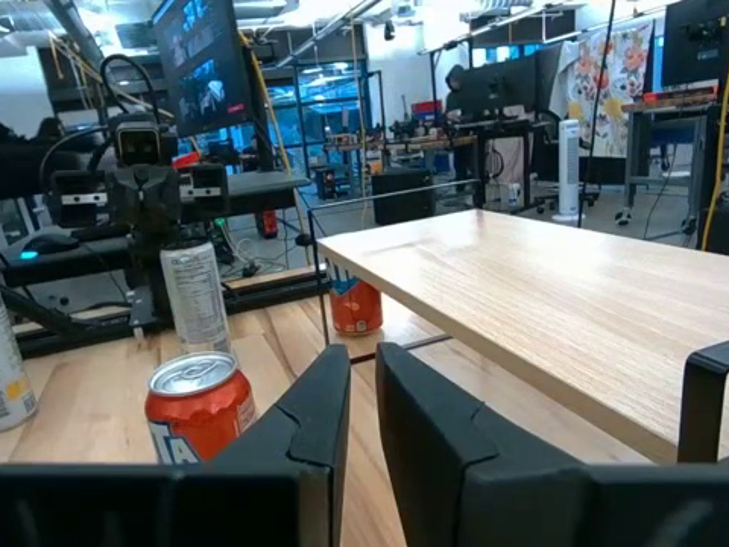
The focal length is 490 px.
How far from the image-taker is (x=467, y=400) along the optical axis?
0.256 ft

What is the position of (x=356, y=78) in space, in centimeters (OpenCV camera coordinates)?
(-9.4, -190.3, 483.4)

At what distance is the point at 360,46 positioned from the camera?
15.760 ft

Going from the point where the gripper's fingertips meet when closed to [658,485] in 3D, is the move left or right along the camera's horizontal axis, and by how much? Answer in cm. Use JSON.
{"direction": "right", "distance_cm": 2.1}

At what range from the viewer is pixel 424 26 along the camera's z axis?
4.879 metres

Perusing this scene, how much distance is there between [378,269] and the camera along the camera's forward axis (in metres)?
0.382

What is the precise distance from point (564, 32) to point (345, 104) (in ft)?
7.623

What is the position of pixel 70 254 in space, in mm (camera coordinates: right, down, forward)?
(-653, -42, 1037)

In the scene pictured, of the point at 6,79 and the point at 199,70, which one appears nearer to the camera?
the point at 199,70

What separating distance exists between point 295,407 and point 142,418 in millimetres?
474

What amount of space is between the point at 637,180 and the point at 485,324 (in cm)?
403.3

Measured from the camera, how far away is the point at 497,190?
4.881 m

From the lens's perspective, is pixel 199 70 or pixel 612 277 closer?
pixel 612 277

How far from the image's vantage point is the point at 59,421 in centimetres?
48.2

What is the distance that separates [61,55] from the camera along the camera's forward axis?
4300 millimetres

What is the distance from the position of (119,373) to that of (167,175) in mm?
252

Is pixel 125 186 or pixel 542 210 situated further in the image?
pixel 542 210

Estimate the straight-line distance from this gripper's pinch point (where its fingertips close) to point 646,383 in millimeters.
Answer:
143

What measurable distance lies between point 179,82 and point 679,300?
142.5 centimetres

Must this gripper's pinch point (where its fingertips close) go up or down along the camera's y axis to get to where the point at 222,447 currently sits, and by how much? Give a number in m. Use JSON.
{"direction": "down", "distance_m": 0.083}

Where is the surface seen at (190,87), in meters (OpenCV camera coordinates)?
(-0.475, -0.507, 1.306)

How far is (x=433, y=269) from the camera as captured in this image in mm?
368

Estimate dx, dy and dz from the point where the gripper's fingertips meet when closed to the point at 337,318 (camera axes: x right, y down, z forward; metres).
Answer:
(-0.036, 0.037, 0.514)

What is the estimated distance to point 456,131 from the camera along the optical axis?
448.9 cm

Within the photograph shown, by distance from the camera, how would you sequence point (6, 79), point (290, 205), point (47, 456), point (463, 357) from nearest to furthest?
1. point (47, 456)
2. point (463, 357)
3. point (290, 205)
4. point (6, 79)

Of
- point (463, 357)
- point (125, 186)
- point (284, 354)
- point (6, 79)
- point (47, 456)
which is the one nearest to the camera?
point (47, 456)

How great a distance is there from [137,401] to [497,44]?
5277mm
